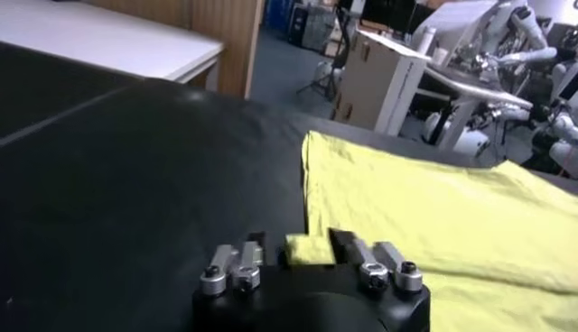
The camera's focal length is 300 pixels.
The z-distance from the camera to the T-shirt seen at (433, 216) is 14.8 inches.
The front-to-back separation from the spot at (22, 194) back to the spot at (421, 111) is 140.7 inches.
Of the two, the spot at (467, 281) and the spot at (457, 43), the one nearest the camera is the spot at (467, 281).
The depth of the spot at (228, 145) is 16.6 inches.
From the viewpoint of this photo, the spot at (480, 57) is 95.2 inches away.
